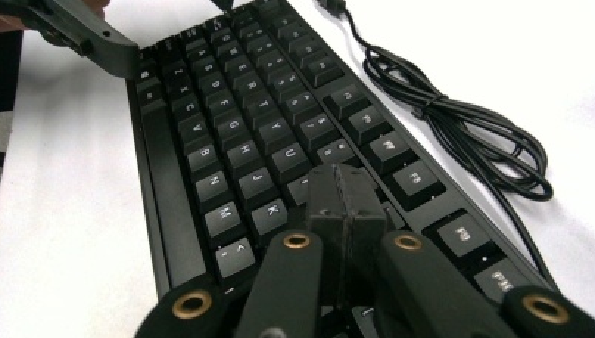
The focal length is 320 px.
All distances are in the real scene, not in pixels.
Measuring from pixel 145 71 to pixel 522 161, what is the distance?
22.5cm

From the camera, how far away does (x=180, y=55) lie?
0.218m

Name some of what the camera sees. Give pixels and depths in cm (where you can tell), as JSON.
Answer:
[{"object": "keys", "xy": [240, 146], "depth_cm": 16.0}, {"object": "coiled cable", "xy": [467, 127]}]

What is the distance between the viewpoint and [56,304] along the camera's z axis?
15.1 cm

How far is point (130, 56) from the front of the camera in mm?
173

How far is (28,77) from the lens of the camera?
0.268m

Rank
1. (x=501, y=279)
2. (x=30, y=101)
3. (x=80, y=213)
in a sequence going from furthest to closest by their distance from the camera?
(x=30, y=101) > (x=80, y=213) > (x=501, y=279)

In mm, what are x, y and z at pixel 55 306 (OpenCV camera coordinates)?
(-113, 64, 151)

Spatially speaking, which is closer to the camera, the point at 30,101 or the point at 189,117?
the point at 189,117

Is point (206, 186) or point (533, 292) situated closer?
point (533, 292)

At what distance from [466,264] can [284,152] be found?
87 mm

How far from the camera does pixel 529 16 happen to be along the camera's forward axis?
0.685 ft

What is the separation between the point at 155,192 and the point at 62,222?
66mm

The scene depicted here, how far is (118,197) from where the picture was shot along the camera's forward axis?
180 mm

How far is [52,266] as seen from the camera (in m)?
0.163

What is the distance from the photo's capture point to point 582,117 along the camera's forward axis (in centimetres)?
15.9

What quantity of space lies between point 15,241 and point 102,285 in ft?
0.220

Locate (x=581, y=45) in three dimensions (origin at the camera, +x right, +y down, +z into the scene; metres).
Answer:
(0.169, -0.074, 0.187)
